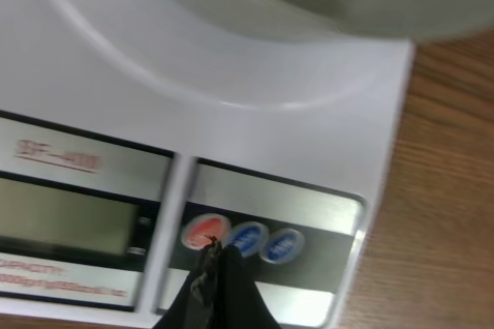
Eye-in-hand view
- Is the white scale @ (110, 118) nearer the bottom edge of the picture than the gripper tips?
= no
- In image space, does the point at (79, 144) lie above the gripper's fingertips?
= yes
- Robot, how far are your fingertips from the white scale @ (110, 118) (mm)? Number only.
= 55
